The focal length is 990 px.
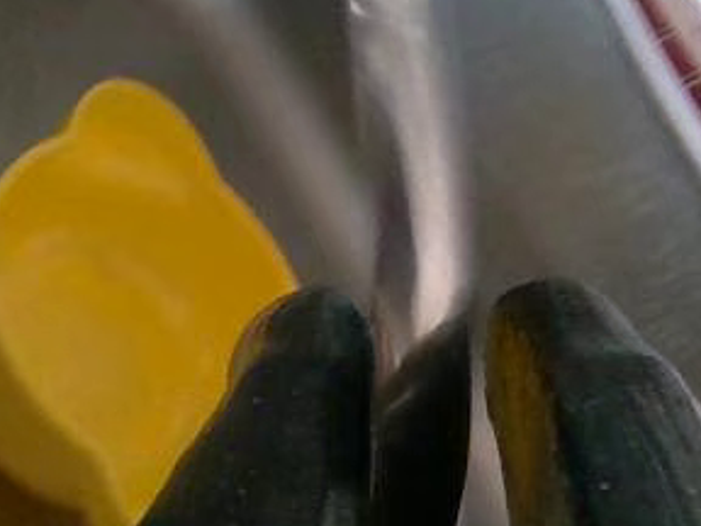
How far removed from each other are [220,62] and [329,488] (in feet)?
1.097

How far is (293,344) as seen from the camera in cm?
8.1

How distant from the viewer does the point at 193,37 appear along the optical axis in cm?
38.0

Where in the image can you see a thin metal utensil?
(400, 242)

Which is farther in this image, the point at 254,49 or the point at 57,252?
the point at 254,49

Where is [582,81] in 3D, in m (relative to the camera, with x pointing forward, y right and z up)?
(0.336, 0.080, 0.063)

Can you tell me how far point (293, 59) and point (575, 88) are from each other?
114 millimetres

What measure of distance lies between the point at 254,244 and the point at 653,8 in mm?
166

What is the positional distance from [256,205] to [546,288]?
0.285m

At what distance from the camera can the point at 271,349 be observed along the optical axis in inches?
3.21

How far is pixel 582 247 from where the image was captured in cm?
35.1

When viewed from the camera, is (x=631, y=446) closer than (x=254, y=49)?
Yes

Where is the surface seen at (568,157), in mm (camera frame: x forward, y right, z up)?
(345, 77, 38)

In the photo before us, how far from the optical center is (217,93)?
1.243ft

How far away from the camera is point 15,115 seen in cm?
31.4

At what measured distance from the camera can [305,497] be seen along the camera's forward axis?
65 millimetres

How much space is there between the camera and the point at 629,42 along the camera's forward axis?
1.069 ft

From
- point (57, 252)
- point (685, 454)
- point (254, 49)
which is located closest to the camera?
point (685, 454)
